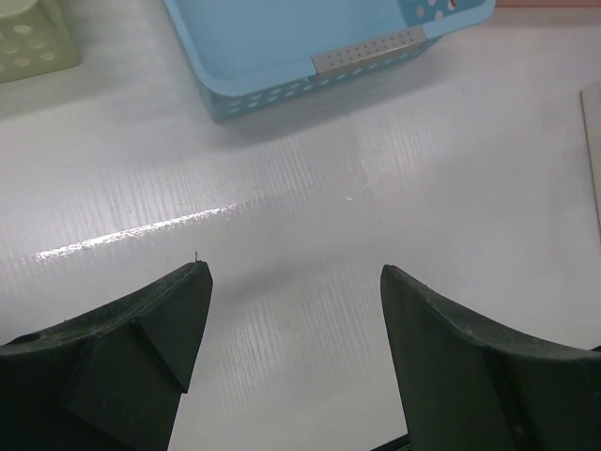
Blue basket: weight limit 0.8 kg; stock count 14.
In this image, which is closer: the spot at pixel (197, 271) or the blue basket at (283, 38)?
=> The closer one is the spot at pixel (197, 271).
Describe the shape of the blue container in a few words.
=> Rectangular with rounded corners
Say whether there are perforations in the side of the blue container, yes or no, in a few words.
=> Yes, it has small holes.
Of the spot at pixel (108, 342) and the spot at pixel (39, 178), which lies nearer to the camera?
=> The spot at pixel (108, 342) is closer to the camera.
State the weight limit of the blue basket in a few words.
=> 0.8 kg
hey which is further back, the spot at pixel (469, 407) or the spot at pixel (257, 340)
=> Probably the spot at pixel (257, 340).
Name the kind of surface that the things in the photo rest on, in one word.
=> Tabletop
